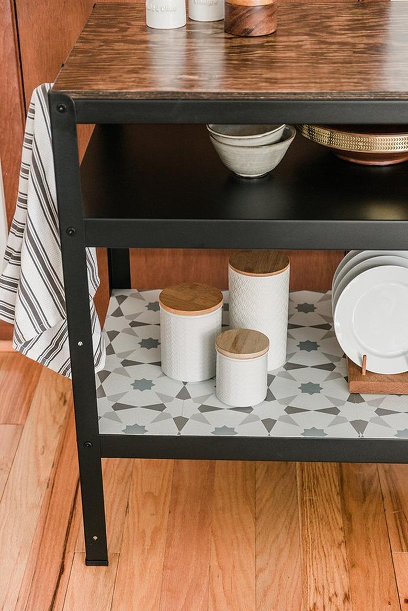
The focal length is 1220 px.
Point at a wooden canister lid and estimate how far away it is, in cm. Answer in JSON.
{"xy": [190, 298], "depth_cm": 217.6}
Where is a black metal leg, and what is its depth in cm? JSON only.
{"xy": [78, 324], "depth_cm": 192.1}
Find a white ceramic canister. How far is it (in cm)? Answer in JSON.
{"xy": [261, 297], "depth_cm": 215.3}
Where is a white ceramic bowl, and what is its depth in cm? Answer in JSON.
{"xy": [254, 155], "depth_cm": 192.8}
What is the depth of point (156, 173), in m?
2.026
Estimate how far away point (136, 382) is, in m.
2.183
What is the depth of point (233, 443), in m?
2.038
